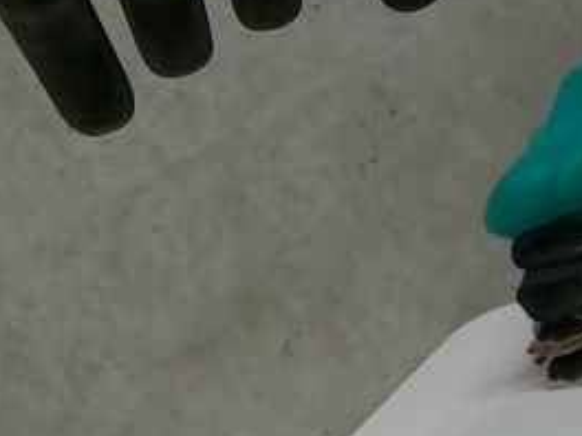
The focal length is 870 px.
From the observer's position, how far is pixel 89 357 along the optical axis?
701 millimetres

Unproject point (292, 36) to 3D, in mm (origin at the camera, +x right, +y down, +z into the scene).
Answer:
(4, -190, 942)

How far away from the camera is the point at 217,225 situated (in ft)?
2.66

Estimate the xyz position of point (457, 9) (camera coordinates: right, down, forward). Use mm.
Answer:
(219, -272, 1139)

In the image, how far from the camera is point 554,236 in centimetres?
59.1

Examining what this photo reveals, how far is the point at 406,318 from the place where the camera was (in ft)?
3.02

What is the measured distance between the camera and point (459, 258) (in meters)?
1.00

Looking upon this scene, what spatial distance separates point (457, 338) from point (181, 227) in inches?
12.98

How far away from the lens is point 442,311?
0.96 meters

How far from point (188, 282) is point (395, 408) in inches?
9.15

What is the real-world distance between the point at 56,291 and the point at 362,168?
0.37 metres

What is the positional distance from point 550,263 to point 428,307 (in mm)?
362

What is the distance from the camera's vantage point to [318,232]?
88.2 cm

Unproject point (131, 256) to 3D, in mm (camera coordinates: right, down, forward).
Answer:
(-131, 34, 749)

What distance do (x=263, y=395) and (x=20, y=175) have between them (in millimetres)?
275

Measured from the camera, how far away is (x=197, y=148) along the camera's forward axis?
2.702ft

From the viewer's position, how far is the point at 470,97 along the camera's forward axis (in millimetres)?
1103

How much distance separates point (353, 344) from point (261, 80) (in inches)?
11.09
